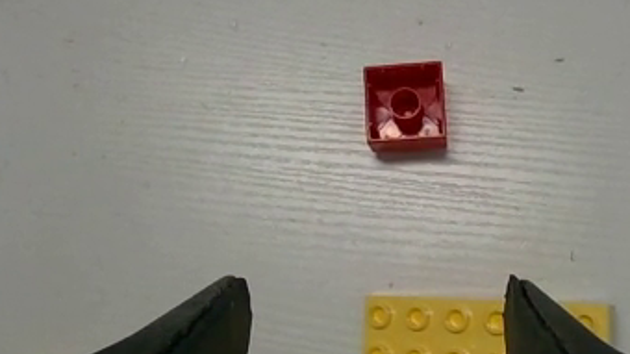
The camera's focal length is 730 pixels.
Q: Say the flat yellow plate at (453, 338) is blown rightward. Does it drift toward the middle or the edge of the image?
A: the edge
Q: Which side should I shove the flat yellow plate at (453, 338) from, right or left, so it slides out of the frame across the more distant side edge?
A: right
